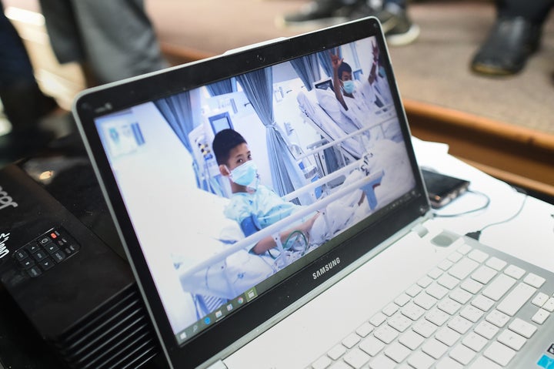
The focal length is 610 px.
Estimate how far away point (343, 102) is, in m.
0.720
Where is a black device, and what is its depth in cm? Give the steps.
Location: (442, 187)
Opposite edges: (425, 182), (463, 192)
Span in pixels = √((463 − 425)² + (192 − 182)²) = 39 px
Real span ≈ 5.6 cm
Depth = focal length × real span / span in pixels = 610 × 5.6 / 39 = 87.6 cm
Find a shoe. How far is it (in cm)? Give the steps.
Location: (507, 47)
Opposite edges: (477, 72), (536, 25)
Span in pixels = √((536 − 477)² + (72 − 25)²) = 75 px
Real span ≈ 19.0 cm
Depth = focal length × real span / span in pixels = 610 × 19.0 / 75 = 154.5 cm
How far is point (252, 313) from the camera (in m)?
0.642
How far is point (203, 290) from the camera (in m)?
0.612
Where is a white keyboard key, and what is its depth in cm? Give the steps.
Location: (516, 299)
Opposite edges: (502, 311), (532, 286)
Span in pixels = √((532 − 502)² + (311 − 286)²) = 39 px
Real span ≈ 4.2 cm
Depth = focal length × real span / span in pixels = 610 × 4.2 / 39 = 65.7 cm
